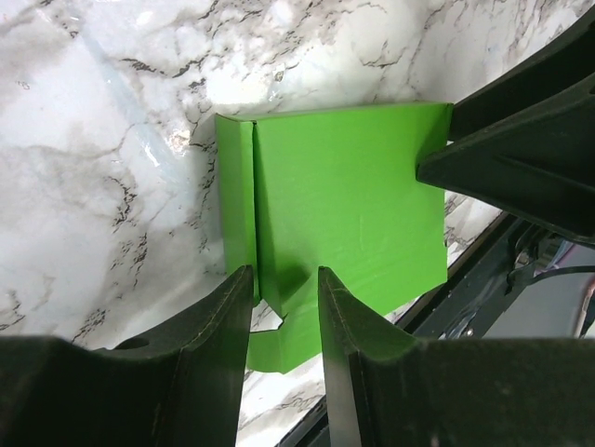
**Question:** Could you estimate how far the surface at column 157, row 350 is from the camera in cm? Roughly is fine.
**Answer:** 7 cm

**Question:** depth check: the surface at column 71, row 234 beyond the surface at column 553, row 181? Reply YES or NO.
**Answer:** NO

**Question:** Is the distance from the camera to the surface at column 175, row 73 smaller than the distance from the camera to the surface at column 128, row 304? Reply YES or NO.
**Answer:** YES

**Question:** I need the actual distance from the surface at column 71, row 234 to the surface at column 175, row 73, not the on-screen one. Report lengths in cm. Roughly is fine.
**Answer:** 7 cm

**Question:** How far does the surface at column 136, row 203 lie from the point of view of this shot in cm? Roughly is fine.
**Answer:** 14 cm

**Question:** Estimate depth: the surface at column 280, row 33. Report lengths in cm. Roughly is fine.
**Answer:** 15 cm

